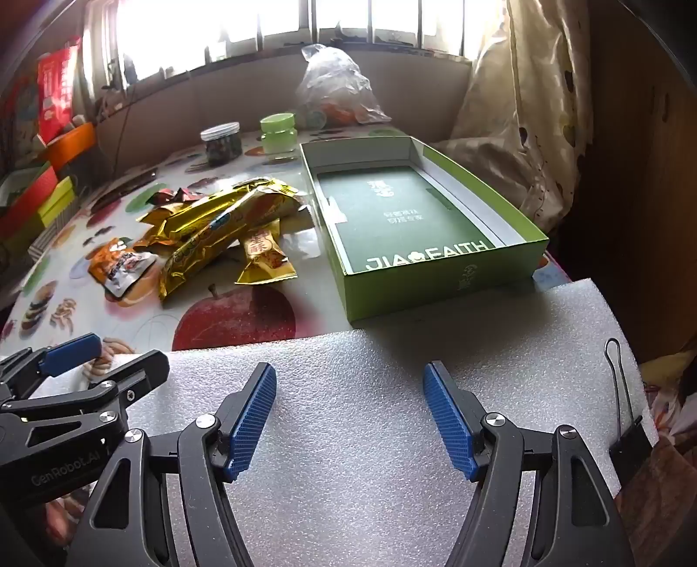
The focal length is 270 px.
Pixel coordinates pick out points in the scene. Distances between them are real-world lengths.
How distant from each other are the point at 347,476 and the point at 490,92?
834 mm

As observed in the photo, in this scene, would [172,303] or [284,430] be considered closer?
[284,430]

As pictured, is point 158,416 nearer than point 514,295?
Yes

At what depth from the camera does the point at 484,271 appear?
147 millimetres

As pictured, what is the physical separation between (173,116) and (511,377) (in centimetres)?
83.1

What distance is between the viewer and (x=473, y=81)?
494 millimetres

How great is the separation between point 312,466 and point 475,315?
0.119 metres

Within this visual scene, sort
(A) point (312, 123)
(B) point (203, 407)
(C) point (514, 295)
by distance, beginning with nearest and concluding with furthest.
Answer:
(B) point (203, 407), (C) point (514, 295), (A) point (312, 123)

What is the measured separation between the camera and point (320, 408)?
113 mm

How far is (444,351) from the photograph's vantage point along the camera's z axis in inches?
5.14

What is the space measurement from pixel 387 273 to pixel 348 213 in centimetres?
11.8

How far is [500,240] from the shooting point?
0.197 meters

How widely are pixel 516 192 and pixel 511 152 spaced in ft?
0.332

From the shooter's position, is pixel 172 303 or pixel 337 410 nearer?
pixel 337 410

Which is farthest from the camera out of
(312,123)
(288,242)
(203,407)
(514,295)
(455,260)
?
(312,123)

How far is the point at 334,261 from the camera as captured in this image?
155mm

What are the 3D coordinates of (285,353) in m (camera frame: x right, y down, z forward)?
(-0.032, 0.029, 0.133)

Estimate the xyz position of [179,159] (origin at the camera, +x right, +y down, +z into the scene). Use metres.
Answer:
(-0.372, -0.304, 0.450)

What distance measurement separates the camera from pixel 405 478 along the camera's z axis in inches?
3.55

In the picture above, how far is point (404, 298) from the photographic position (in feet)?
0.479

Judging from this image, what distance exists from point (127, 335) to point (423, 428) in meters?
0.201

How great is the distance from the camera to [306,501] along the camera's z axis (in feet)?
0.277

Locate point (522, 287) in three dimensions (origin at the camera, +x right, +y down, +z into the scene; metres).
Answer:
(0.124, -0.007, 0.161)
